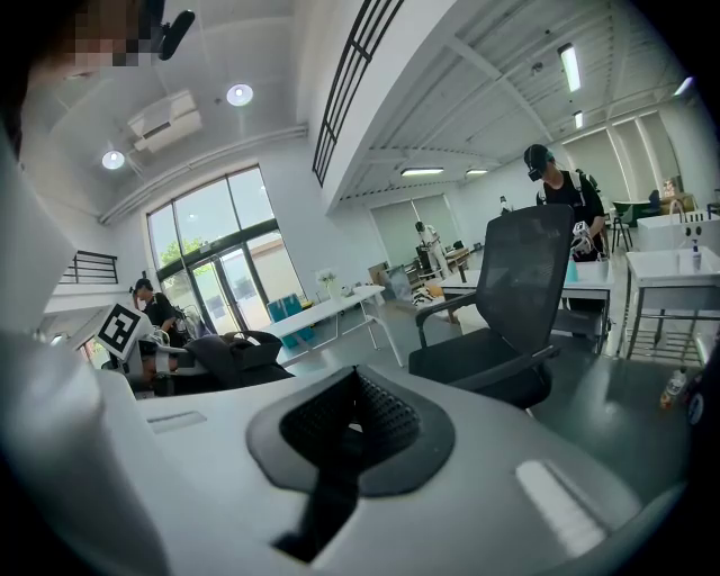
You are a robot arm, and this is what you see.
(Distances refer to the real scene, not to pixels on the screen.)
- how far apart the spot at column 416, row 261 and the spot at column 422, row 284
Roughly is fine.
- 3 ft
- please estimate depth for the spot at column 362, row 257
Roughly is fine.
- 15 ft
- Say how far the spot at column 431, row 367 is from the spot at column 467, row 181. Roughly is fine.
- 20 ft
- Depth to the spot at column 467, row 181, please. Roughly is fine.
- 14 ft
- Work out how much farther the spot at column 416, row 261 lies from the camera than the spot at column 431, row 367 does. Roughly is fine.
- 14 ft
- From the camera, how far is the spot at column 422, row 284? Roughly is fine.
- 14 ft
